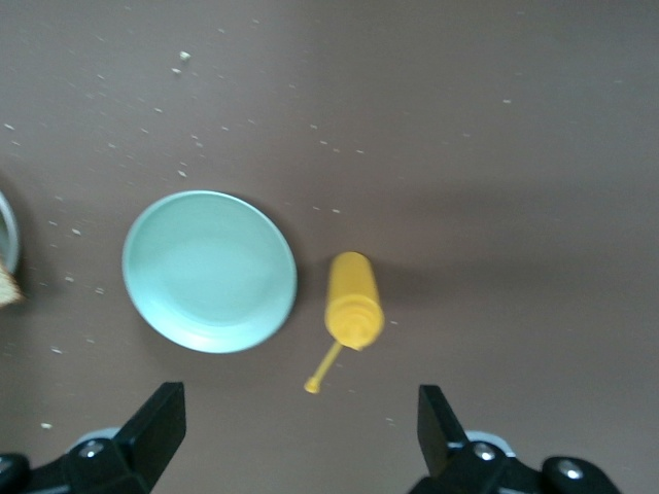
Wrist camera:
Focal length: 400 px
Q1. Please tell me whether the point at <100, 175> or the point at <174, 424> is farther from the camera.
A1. Probably the point at <100, 175>.

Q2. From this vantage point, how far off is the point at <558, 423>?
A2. The camera is 531 millimeters from the point at <558, 423>.

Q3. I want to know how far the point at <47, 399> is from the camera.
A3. Looks like 544 millimeters.

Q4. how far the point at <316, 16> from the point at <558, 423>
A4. About 584 millimeters, straight-line.

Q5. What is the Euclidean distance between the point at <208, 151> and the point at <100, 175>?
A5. I get 130 millimeters.

